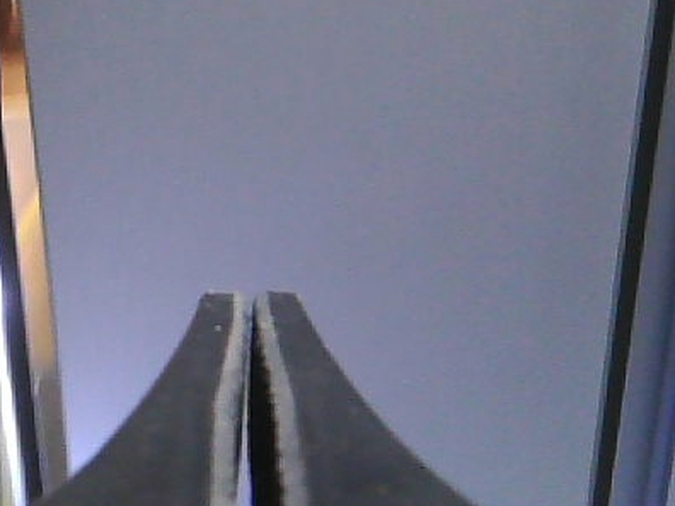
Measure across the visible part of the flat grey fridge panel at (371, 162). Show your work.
Physical size ≈ 37.4 cm
Edges: (40, 162), (628, 162)
Apparent size = 628 - 40 = 588 px
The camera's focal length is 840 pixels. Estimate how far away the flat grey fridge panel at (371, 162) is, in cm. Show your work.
Depth = focal length * physical size / apparent size = 840 * 37.4 / 588 = 53.4 cm
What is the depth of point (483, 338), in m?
0.587
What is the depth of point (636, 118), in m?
0.532
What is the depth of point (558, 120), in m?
0.534
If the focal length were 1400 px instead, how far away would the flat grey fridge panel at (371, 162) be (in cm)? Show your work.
Depth = focal length * physical size / apparent size = 1400 * 37.4 / 588 = 89.0 cm
